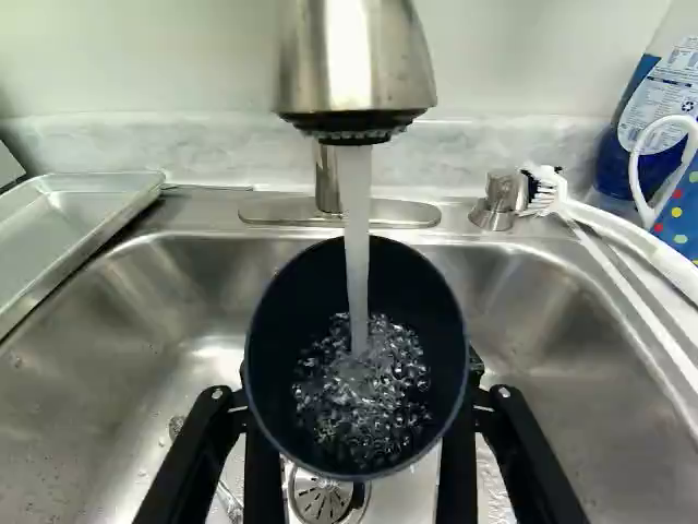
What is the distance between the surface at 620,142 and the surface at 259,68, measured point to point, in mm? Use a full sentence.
Measured point to point, the surface at 620,142 and the surface at 259,68 are 441 millimetres apart.
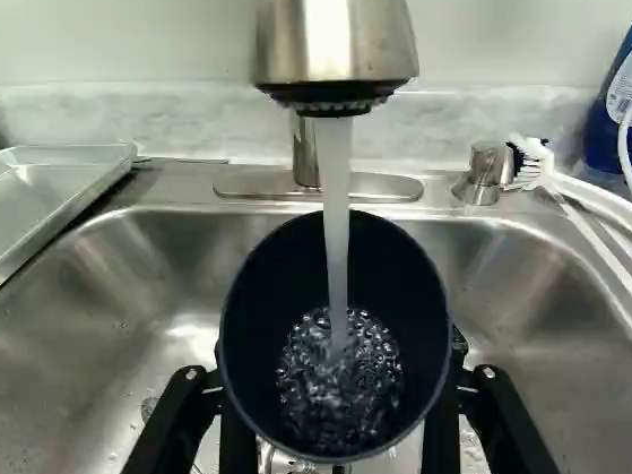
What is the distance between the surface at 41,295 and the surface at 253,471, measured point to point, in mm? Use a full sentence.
Measured point to point, the surface at 41,295 and the surface at 253,471 are 319 millimetres apart.
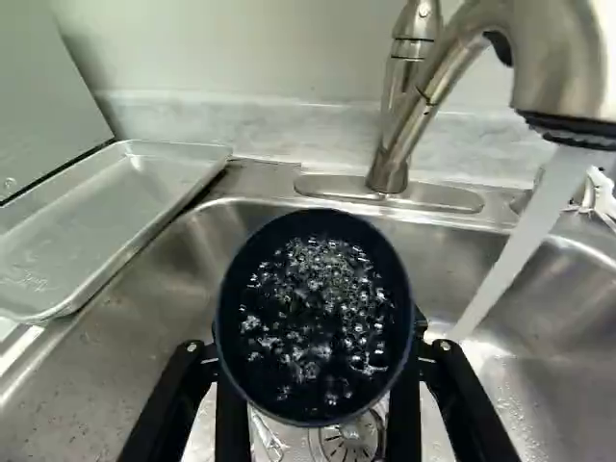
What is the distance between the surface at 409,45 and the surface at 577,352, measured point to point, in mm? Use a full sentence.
Measured point to point, the surface at 409,45 and the surface at 577,352 are 407 millimetres apart.
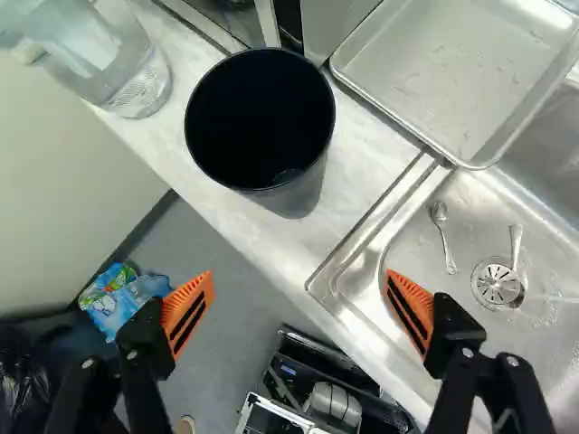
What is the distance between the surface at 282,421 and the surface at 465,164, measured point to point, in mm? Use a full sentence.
Measured point to point, the surface at 282,421 and the surface at 465,164 are 754 millimetres apart.
